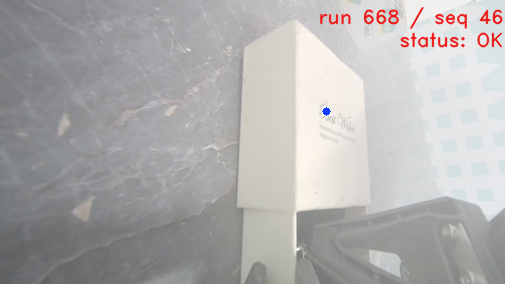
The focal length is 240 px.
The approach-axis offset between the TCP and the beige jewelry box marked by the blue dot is 2.2 inches.
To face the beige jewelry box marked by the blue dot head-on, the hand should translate 1.0 inches right and 1.8 inches up.
